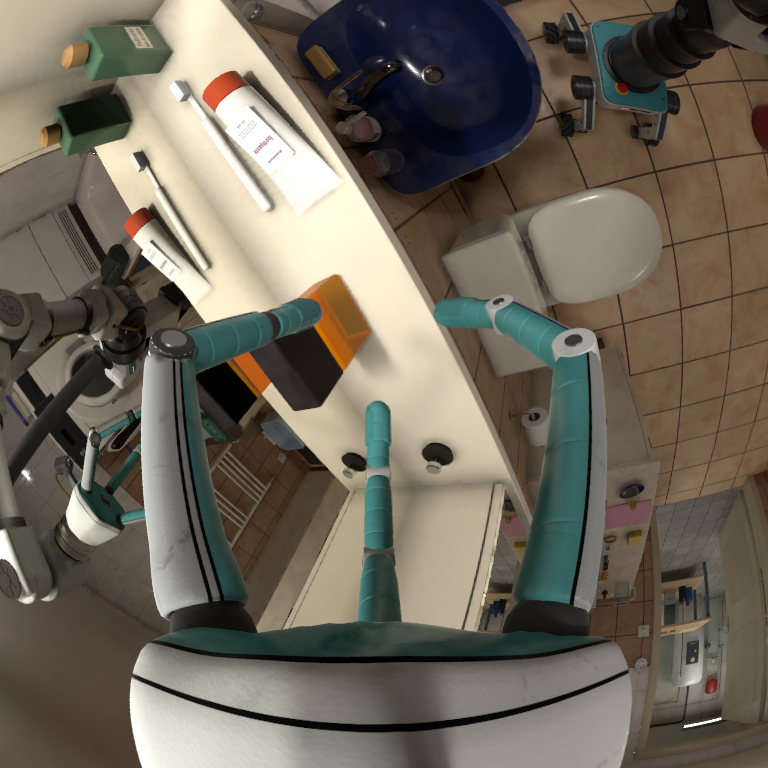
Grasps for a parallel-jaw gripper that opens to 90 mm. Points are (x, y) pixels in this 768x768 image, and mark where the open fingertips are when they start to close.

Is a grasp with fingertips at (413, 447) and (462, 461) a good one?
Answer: Yes

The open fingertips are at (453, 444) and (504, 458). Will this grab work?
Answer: No

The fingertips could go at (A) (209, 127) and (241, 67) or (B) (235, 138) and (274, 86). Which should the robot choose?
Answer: B

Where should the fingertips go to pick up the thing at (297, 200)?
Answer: [[249, 157], [286, 95]]

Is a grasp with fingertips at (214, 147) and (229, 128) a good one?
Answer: Yes

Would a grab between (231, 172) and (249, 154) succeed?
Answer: Yes

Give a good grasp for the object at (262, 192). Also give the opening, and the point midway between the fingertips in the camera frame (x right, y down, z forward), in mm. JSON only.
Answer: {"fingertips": [[213, 150], [232, 127]], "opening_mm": 33, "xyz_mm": [-145, -220, 215]}

